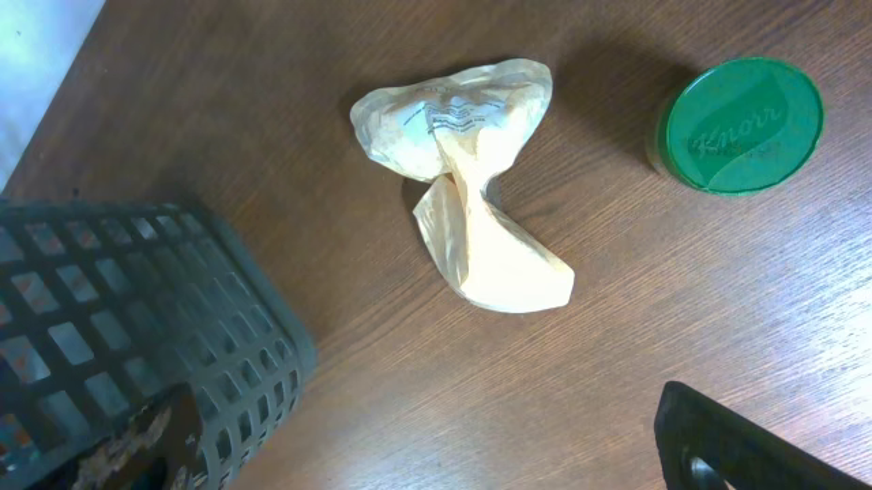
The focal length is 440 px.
Operator: Trimming one side off the image so that the green-lidded jar stays in, which side goes, the right or left?
Robot: left
Operator: If the left and right halves of the photo were swapped, would the green-lidded jar end up in the right half?
Robot: no
